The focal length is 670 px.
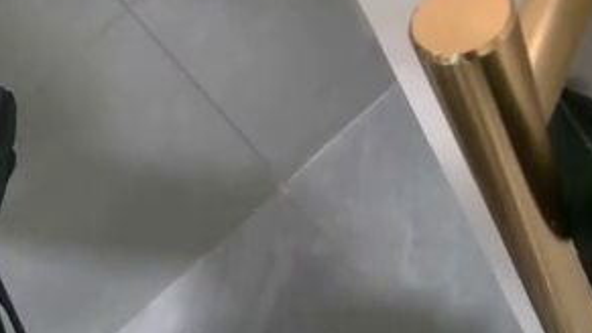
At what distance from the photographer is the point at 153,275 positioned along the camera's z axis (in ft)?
2.982

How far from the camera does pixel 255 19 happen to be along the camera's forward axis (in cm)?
72.8

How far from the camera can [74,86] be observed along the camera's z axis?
663mm

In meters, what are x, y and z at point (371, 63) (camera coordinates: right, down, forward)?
(0.095, -0.134, 0.868)

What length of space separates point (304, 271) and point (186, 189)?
0.184m

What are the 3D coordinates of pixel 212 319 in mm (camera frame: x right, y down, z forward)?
(-114, 205, 894)

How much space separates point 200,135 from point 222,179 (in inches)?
3.57

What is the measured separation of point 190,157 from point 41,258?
0.220m

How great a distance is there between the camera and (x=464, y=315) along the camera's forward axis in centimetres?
77.0

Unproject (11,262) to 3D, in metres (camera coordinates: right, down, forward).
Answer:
(-0.342, 0.117, 0.770)

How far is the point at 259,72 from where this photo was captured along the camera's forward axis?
0.780 m

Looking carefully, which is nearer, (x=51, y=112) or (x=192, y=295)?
(x=51, y=112)

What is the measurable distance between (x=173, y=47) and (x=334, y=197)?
314 mm

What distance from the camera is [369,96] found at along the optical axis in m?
0.901

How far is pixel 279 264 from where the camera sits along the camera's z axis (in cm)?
88.5

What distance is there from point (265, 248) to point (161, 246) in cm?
13.9

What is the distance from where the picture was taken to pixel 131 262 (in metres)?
0.874

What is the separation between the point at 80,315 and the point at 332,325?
13.39 inches

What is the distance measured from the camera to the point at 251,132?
838 millimetres
